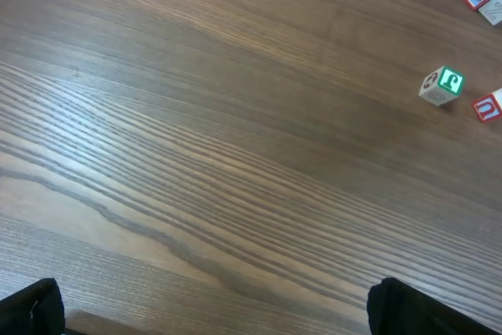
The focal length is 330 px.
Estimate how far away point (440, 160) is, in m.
0.391
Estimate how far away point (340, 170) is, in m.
0.375
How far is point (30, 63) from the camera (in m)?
0.356
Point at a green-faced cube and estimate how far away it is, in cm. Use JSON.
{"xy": [442, 86], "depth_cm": 37.4}
